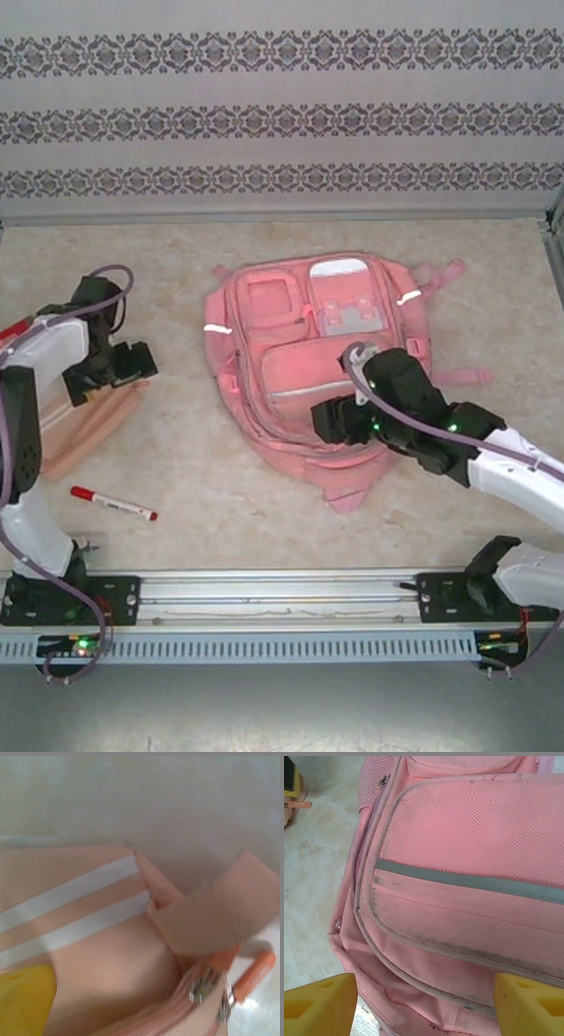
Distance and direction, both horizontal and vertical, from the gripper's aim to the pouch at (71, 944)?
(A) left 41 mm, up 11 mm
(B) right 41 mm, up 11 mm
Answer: (A)
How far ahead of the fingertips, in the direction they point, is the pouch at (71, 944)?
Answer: 7 mm
